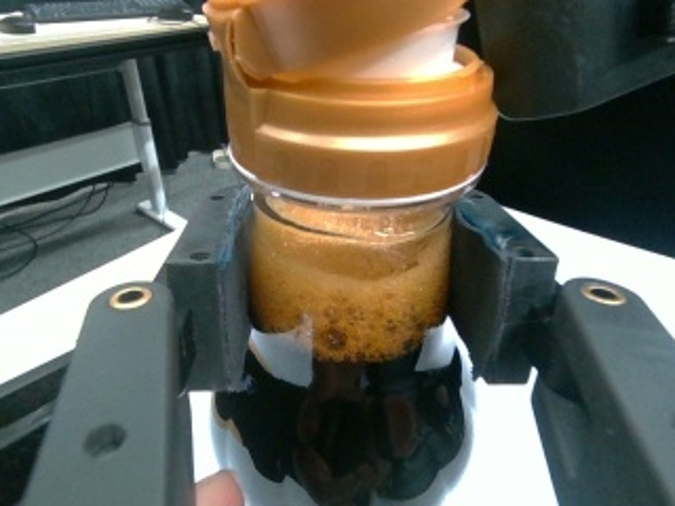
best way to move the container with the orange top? Keep it upright and move slowly.
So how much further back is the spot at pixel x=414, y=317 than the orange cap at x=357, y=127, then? 2.0 centimetres
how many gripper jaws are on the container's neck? There are two, one on each side.
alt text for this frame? A gripper holds a clear container of dark, foamy liquid with an orange top over a white surface.
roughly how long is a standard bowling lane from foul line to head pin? 60 feet, about 18.3 m
